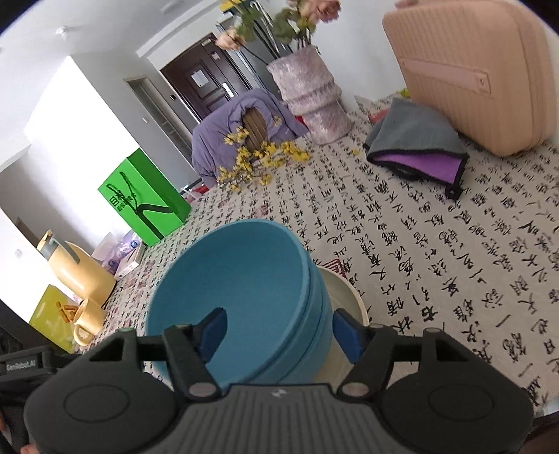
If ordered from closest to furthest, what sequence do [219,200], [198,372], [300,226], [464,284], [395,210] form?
[198,372]
[464,284]
[395,210]
[300,226]
[219,200]

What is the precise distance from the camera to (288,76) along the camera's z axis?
18.67 inches

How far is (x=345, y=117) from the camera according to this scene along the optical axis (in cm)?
56.0

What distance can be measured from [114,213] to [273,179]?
3.20m

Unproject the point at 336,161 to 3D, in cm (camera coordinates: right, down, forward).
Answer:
(11.3, -18.6, 50.1)

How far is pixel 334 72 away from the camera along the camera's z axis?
1435 mm

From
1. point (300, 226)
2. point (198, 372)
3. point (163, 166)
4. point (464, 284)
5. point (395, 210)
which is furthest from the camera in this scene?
point (163, 166)

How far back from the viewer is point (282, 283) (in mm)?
234

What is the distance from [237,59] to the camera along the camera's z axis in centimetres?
358.0

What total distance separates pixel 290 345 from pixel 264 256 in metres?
0.11

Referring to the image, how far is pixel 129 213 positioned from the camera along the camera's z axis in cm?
69.9

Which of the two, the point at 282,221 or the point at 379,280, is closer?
the point at 379,280

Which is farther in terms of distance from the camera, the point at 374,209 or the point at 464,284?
the point at 374,209

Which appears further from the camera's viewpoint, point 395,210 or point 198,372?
point 395,210

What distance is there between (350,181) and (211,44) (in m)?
4.77

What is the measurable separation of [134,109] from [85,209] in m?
1.51

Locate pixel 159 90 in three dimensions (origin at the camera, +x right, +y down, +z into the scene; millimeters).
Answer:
(-2013, -2694, 3370)

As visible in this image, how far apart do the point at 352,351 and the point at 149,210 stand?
751 mm

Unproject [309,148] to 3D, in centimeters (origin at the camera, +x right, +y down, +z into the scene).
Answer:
(7.3, -26.2, 61.9)

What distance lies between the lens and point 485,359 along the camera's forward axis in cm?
15.3

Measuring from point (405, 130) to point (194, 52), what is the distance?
4.86 m

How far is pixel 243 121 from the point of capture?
1143mm

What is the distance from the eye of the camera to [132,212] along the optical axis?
2.287 ft
